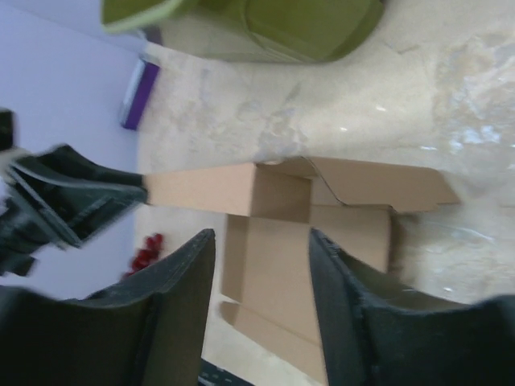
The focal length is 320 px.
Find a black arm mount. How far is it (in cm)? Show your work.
Position in the image: (65, 197)
Opposite edges: (8, 193), (146, 193)
Size in pixels = 146 − 8 = 138 px
Actual size ≈ 12.6 cm
Depth = focal length × actual size ÷ size in pixels = 320 × 12.6 ÷ 138 = 29.2 cm
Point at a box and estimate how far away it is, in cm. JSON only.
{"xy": [348, 199], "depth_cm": 14.1}
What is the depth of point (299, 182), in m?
0.190
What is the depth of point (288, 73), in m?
0.367
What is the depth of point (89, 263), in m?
0.722
